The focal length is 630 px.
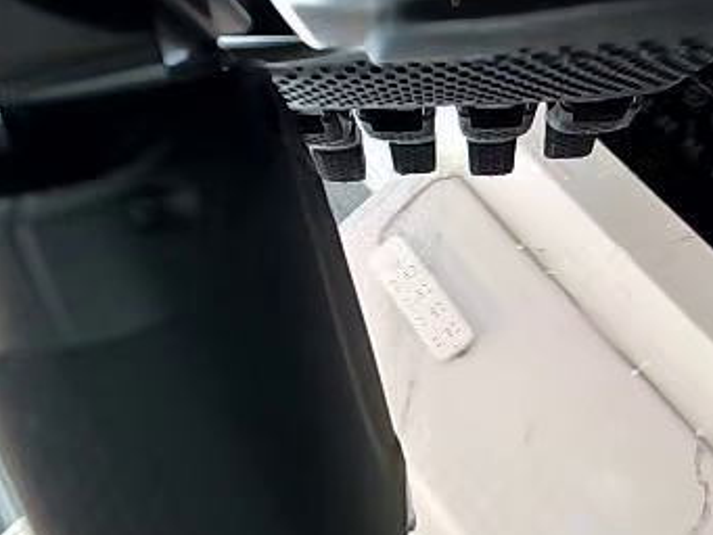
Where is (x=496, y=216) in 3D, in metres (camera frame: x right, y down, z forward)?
(0.152, -0.056, 0.675)

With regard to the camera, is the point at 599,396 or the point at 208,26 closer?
the point at 208,26

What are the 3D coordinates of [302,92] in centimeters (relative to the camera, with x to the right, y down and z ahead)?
(-0.7, -2.5, 9.2)

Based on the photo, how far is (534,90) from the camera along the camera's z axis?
0.297ft

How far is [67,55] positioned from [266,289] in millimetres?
25

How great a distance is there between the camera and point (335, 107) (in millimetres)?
100

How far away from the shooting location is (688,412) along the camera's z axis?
518mm

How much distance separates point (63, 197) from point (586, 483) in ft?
1.991

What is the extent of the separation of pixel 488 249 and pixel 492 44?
0.641m

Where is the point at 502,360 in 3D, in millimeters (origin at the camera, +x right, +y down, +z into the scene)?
(152, 97, 642)

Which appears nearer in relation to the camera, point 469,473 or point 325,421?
point 325,421

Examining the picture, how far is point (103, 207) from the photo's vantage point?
0.165 feet

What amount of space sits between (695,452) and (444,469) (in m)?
0.240

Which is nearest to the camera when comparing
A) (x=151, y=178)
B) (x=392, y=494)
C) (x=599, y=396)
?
(x=151, y=178)

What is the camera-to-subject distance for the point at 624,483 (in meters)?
0.554

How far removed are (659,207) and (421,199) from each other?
13.83 inches

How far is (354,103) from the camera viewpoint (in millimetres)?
97

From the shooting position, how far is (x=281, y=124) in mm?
65

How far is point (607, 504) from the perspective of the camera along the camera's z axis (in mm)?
554

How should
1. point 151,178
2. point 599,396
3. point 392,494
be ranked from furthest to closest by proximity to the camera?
point 599,396, point 392,494, point 151,178

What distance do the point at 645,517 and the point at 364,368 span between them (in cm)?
57.4

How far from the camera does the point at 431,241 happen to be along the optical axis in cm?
71.7
